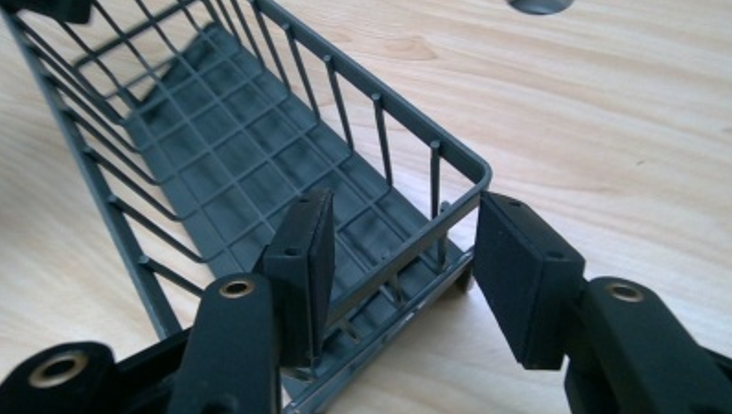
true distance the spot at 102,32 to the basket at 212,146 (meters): 0.21
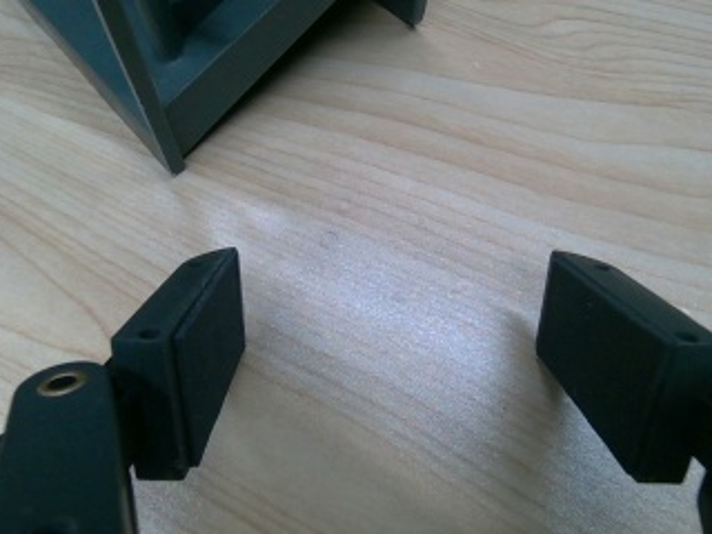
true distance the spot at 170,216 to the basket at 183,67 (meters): 0.04
